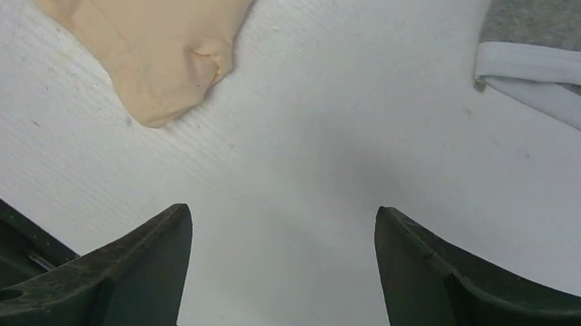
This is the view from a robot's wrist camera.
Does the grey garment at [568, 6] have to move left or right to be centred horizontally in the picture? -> left
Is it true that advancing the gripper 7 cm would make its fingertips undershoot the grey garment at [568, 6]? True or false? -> true
